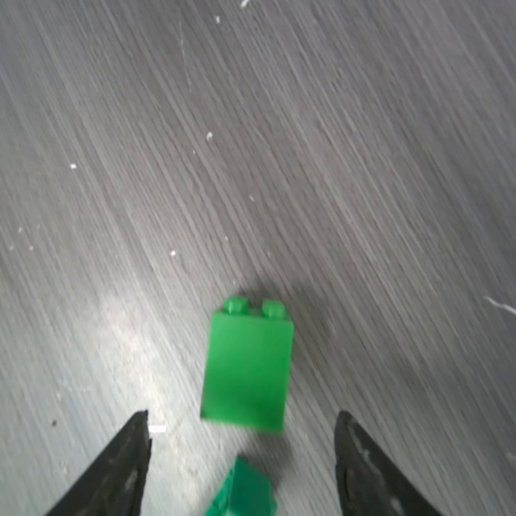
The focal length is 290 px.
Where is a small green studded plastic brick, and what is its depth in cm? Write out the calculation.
Position in the image: (250, 334)
Edge pixels: (207, 358), (289, 368)
Size in the image = √((289 − 207)² + (368 − 358)²) = 83 px
True size ≈ 3.0 cm
Depth = focal length × true size ÷ size in the image = 290 × 3.0 ÷ 83 = 10.5 cm
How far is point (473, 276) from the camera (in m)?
0.131
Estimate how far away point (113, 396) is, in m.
0.142
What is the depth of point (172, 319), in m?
0.141
